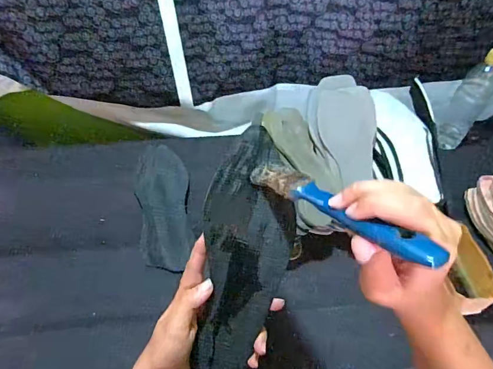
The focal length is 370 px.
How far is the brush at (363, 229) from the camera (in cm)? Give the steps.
Edges: (255, 169), (446, 264)
Physical size parallel to the image plane: about 14.6 cm
Apparent size = sqrt((446 - 255)^2 + (264 - 169)^2) = 213 px
Depth = focal length * physical size / apparent size = 370 * 14.6 / 213 = 25.4 cm
